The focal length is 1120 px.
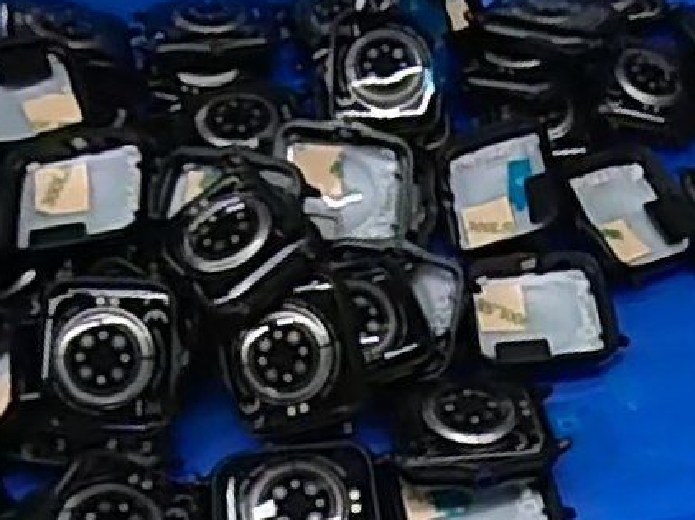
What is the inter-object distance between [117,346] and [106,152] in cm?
6.6

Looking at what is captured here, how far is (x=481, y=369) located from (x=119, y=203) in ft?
0.359

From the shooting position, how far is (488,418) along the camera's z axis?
28.5cm

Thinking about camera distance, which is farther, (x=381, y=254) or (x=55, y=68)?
(x=55, y=68)

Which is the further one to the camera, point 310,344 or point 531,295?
point 531,295

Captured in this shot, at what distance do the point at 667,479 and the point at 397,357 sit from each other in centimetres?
8.1

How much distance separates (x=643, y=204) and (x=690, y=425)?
73 mm

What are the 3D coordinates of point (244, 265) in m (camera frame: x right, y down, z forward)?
(-0.026, 0.002, 0.293)

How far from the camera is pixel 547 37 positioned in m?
0.351

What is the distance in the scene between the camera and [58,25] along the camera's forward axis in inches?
14.42

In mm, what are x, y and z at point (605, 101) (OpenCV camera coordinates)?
(82, -51, 352)

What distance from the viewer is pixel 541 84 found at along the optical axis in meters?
0.354

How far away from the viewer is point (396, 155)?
33.9cm

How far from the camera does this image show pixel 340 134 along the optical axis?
1.106 feet

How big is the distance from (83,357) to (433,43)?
0.478 feet

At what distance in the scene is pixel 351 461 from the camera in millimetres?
283

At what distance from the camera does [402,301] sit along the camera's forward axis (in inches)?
12.07

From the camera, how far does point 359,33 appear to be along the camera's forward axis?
352mm

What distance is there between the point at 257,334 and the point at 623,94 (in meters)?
0.145

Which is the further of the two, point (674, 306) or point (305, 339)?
point (674, 306)

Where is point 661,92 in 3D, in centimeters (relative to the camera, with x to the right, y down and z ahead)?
(10.2, -5.5, 35.8)
